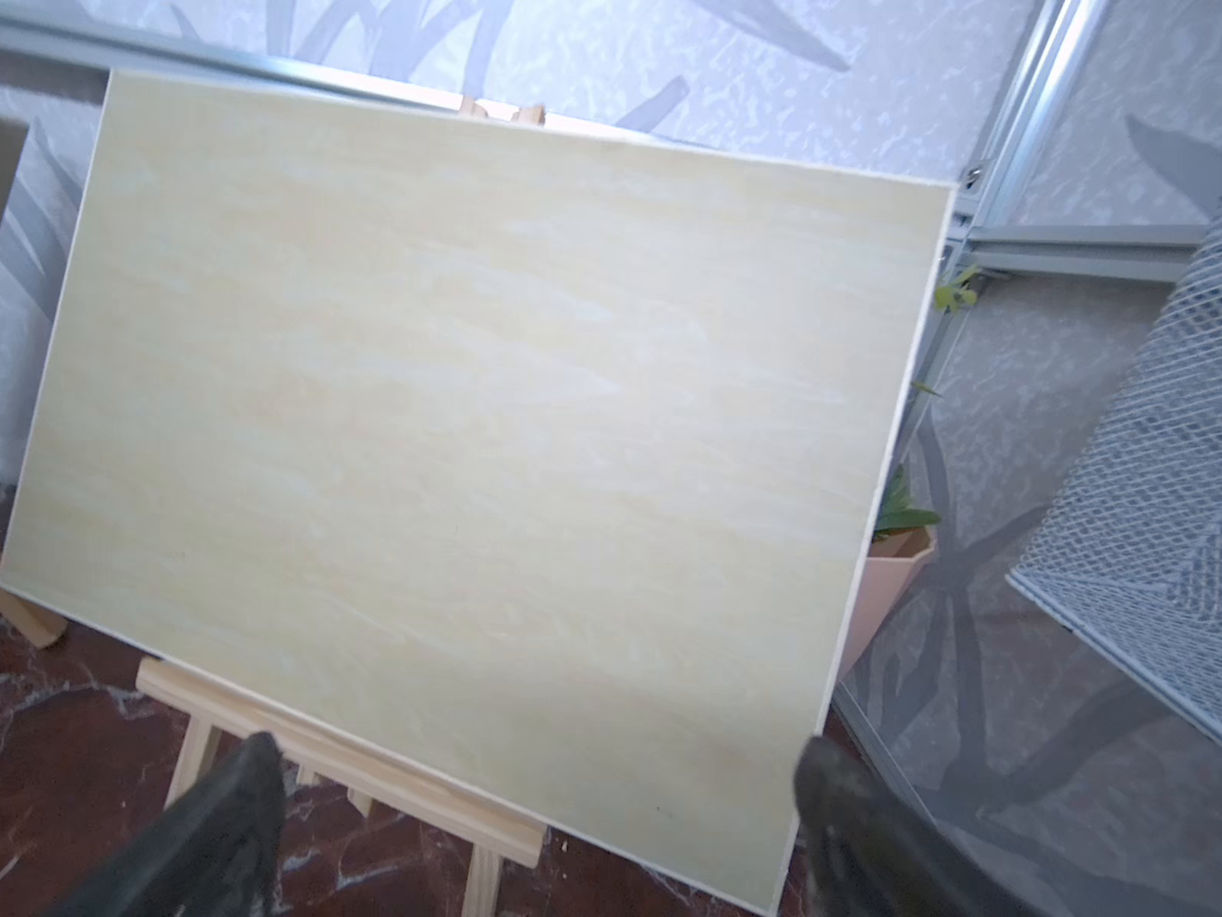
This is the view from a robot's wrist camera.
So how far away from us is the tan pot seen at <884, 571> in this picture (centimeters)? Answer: 30.4 cm
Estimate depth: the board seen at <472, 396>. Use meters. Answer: 0.250 m
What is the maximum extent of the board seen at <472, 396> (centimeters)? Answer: 44.1 cm
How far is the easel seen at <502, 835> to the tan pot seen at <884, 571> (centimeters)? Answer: 25.2 cm
